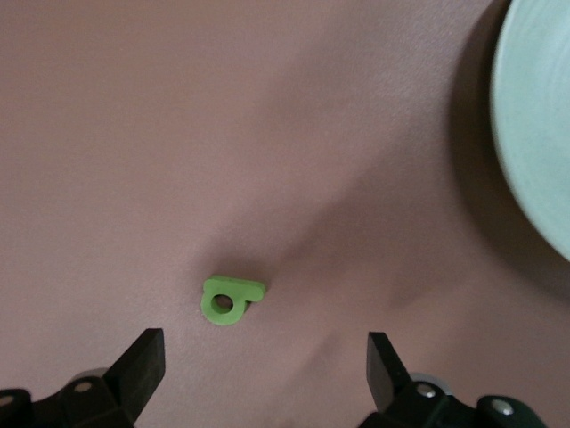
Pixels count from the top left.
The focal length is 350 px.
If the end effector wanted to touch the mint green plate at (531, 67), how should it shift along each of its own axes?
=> Right 0.131 m / up 0.136 m / forward 0.018 m
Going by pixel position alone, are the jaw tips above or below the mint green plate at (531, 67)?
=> Below
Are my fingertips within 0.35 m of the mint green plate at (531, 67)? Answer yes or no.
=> Yes
